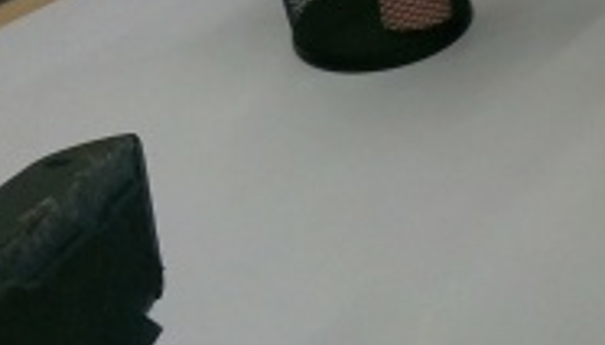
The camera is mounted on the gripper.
Say whether point <557, 216> sits closer to the lens than point <69, 79> does. yes
Roughly how much farther back than point <492, 336> is point <320, 102>? Roughly is fine. 114 millimetres
How far from point <287, 60> is point <69, 79>? Roughly is fine. 111 millimetres
what is distance between point <320, 102> and point <492, 336>
Roughly is fine. 140 millimetres
is point <14, 105> more distant from the lens than point <115, 255> yes
